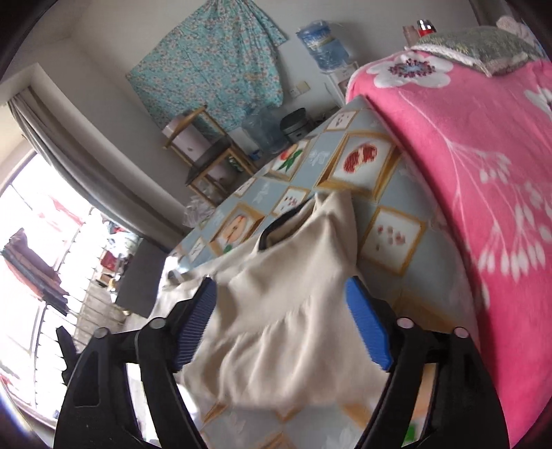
Prompt: Compute the depth of the point at (413,318) in camera coordinates.
Response: 5.7 inches.

Prompt: Distance of the point at (386,64) relative to the point at (187,65)?
Response: 62.3 inches.

Prompt: I'd like to know which is nearer the camera: the point at (391,332) or the point at (386,64).
Response: The point at (391,332).

